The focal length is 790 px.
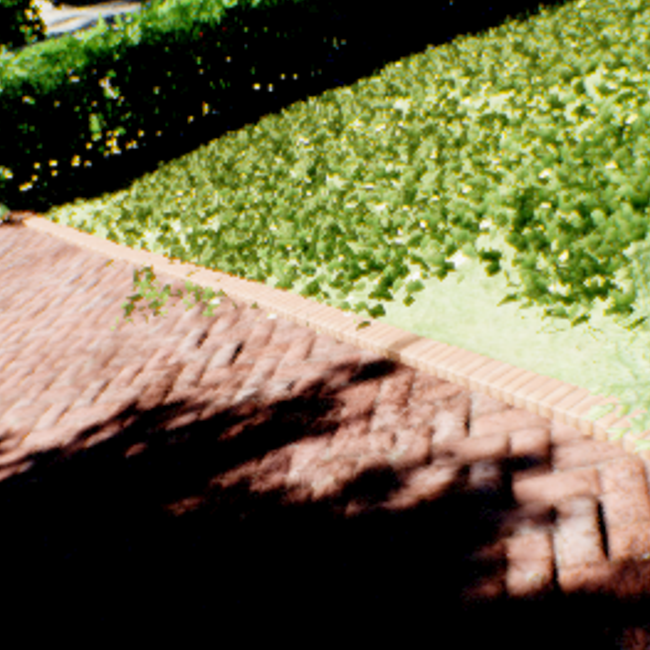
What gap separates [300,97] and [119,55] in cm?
278

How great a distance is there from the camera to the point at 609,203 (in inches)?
178

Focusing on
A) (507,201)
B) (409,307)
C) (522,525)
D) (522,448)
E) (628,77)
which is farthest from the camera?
(628,77)

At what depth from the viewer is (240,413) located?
414 centimetres

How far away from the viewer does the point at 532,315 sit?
426 cm

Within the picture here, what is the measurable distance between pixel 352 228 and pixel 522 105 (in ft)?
9.27

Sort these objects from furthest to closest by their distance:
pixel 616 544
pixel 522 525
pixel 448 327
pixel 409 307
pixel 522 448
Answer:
pixel 409 307 → pixel 448 327 → pixel 522 448 → pixel 522 525 → pixel 616 544

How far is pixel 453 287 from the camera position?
4766 mm

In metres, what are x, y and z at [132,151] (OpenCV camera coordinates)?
(-2.80, -2.45, 11.72)

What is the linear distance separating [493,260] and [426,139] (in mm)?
3390

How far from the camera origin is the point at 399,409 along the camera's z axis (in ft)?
12.4

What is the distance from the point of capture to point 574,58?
29.4ft

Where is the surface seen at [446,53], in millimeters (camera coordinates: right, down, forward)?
(1786, -3966, 12328)

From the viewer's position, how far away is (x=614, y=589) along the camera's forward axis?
2511 millimetres

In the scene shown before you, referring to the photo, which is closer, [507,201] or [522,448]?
[522,448]

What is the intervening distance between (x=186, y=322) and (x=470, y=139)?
136 inches

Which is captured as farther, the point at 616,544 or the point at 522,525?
the point at 522,525

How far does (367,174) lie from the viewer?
7.37m

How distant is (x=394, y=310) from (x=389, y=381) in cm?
80

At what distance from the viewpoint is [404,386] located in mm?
3957

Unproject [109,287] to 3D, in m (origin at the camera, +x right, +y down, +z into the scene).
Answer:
(-1.83, -0.29, 6.75)

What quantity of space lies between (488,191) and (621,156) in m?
1.10
